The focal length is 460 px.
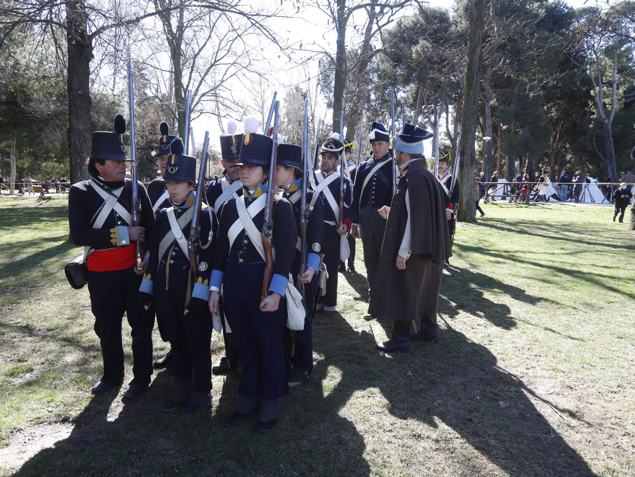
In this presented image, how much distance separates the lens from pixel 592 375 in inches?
168

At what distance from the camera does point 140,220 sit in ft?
12.9

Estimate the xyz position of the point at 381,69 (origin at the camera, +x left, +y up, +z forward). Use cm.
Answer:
(-368, 973, 2656)

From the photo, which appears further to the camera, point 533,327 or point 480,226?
point 480,226

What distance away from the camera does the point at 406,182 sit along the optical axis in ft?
15.2

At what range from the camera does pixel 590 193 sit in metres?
28.7

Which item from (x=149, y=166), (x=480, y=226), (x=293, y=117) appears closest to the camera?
(x=480, y=226)

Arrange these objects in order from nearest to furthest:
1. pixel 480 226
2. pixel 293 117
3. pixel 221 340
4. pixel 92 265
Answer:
pixel 92 265 → pixel 221 340 → pixel 480 226 → pixel 293 117

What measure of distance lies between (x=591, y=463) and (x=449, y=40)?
24695 millimetres

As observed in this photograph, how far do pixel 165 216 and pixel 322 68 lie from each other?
14.2 metres

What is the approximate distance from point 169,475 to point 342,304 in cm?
400

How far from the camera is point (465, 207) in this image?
16.7 metres

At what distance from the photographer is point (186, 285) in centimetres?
355

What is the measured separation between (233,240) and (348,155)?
4.54m

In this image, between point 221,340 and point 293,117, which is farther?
point 293,117

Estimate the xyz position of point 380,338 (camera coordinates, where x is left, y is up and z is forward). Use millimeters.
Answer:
(-724, -1153, 5315)

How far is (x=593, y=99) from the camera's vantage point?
3633cm

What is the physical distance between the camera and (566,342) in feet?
16.7

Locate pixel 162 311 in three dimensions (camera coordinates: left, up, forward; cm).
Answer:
(120, -57, 358)

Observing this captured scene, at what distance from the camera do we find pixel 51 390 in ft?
12.8

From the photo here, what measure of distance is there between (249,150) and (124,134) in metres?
1.63

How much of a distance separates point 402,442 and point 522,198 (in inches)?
1107
